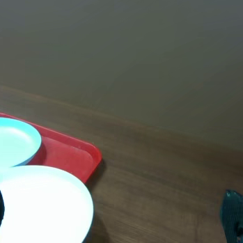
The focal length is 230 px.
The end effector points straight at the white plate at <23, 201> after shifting 125mm left and 169mm down.
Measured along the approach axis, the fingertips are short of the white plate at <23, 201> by 166mm.
